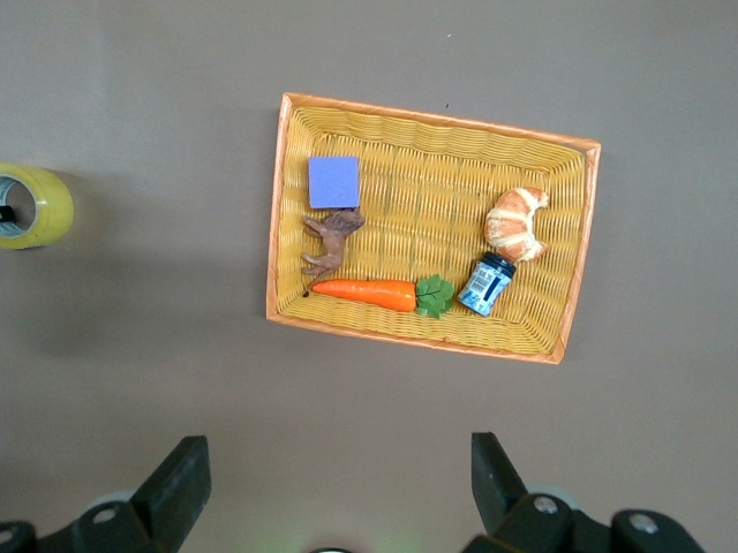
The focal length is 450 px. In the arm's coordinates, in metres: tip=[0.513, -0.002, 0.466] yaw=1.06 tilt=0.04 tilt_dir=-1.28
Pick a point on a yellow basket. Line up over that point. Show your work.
Yellow basket: pixel (290, 220)
Spot straight below the gripper: (370, 272)
Gap right in the image: about -0.101 m
Gap up in the image: about 0.074 m
Image right, in the arm's axes = (cos(yaw), sin(yaw)) = (cos(1.06), sin(1.06)) = (0.489, 0.872)
Image up, in the arm's axes = (-sin(yaw), cos(yaw)) = (-0.872, 0.489)
Move = gap right * image right + gap up * image up = -0.101 * (0.489, 0.872) + 0.074 * (-0.872, 0.489) = (-0.114, -0.052) m
Target = tip + move = (0.513, -0.002) + (-0.114, -0.052) = (0.399, -0.054) m
Length of the move = sqrt((-0.114)^2 + (-0.052)^2) = 0.125 m
Lined up to begin with (within 0.02 m)? 0.125 >= 0.02, so no
